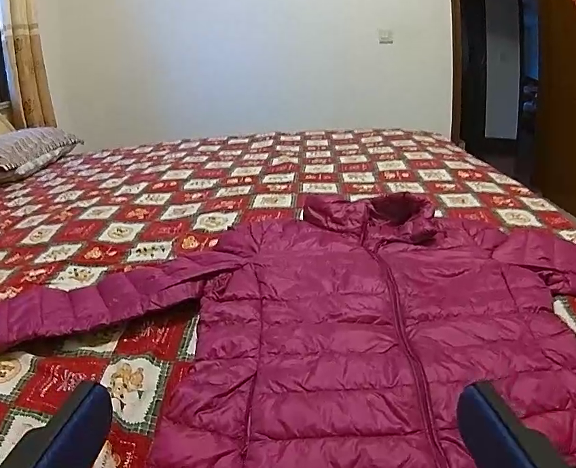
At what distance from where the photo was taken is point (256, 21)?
225.2 centimetres

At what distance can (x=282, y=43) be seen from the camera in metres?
2.309

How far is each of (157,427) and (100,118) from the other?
2.504 metres

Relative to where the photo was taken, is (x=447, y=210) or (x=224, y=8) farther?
(x=224, y=8)

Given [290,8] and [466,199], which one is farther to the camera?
[290,8]

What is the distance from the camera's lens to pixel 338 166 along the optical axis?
111.6cm

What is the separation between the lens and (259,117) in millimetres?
2461

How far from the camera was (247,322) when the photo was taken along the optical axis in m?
0.443

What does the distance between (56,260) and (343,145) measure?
100.3cm

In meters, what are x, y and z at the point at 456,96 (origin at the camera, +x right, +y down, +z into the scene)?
(1.080, -0.894, 2.445)

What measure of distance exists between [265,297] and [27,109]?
2005mm

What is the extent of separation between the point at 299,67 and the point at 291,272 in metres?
2.118

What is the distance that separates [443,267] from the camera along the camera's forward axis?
534mm

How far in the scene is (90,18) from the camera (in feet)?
7.020

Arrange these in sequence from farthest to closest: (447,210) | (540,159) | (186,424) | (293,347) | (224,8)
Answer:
(540,159), (224,8), (447,210), (293,347), (186,424)

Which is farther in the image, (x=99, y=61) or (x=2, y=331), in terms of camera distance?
(x=99, y=61)

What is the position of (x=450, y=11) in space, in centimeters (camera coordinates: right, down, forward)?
(100.9, -141.0, 222.3)

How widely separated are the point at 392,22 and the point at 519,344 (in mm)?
2390

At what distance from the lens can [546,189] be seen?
8.704 feet

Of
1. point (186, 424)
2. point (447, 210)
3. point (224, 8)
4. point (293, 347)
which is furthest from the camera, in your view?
point (224, 8)

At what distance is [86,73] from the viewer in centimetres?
228.1

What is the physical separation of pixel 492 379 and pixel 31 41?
94.11 inches

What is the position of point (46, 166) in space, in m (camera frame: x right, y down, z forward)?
(-1.008, -0.301, 1.537)
